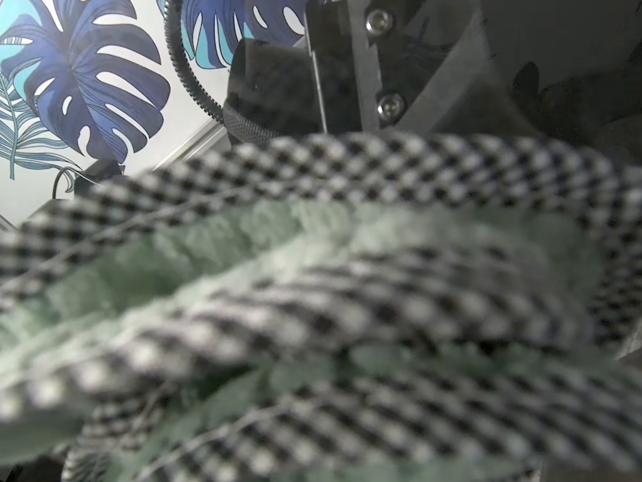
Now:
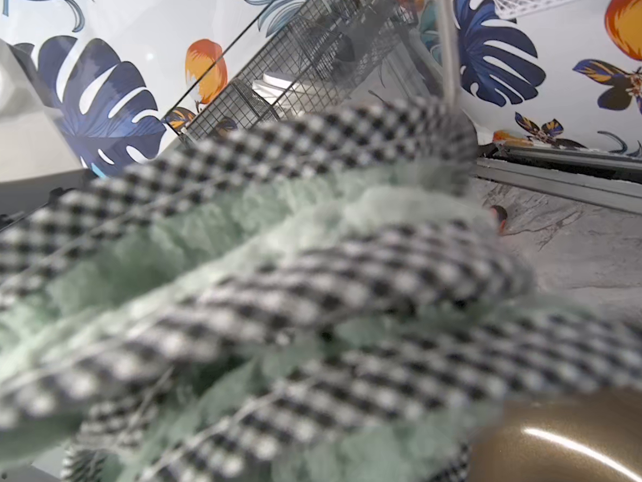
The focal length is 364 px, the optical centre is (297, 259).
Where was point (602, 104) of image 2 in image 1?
out of view
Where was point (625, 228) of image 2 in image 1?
out of view
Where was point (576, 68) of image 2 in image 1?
out of view
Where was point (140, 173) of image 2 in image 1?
moved
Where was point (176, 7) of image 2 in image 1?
out of view
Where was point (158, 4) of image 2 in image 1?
out of view
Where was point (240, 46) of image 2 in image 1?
out of view
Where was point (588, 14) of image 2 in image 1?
out of view
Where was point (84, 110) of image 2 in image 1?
out of view
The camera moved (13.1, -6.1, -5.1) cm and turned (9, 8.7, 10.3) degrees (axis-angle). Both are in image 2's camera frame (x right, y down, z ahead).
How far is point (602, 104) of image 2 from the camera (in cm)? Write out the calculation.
Match in image 1: out of view, so can't triangulate
Depth ≈ 45.0 cm
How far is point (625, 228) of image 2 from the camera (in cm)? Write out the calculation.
Match in image 1: out of view, so can't triangulate
Depth ≈ 43.7 cm
